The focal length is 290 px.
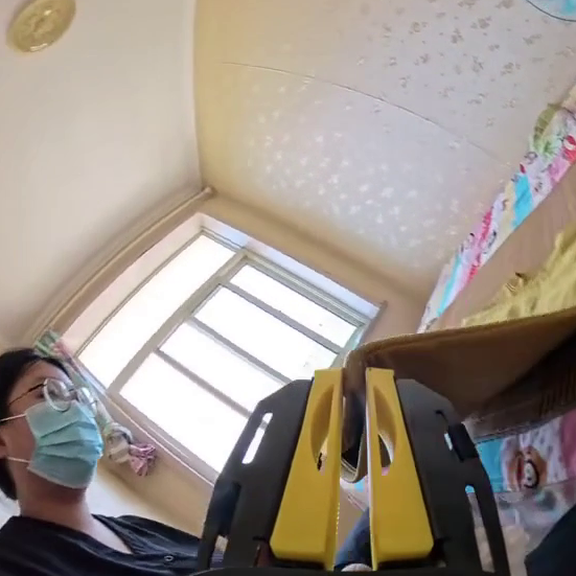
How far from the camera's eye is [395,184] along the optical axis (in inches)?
67.59

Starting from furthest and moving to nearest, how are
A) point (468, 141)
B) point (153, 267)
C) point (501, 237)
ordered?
point (153, 267) > point (468, 141) > point (501, 237)

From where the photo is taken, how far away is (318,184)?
205.9cm

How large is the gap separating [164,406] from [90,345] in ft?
2.883

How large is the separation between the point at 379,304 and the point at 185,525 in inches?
75.99

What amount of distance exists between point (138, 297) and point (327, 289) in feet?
5.161

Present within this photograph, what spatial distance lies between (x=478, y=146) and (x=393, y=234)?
2.693 ft

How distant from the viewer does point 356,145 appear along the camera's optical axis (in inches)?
67.13

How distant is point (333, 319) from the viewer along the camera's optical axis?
227.6 centimetres

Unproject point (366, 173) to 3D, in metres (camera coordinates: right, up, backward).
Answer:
(0.454, 0.740, -1.789)

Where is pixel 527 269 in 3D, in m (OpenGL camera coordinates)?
(0.527, 0.080, -0.530)

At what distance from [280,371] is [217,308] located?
0.737m

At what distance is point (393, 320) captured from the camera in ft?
6.594

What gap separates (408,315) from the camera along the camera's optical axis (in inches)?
79.79

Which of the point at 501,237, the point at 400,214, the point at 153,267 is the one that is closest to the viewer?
the point at 501,237

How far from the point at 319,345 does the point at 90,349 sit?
1812 millimetres

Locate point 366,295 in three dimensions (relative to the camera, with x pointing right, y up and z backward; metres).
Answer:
(0.577, -0.042, -2.149)

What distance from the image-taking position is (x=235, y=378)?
194.8 cm

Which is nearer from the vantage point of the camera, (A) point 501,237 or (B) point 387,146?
(A) point 501,237

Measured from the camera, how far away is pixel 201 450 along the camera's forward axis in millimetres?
1619

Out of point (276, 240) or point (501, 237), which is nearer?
point (501, 237)

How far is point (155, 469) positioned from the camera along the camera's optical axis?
140.5cm

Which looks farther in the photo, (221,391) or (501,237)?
(221,391)
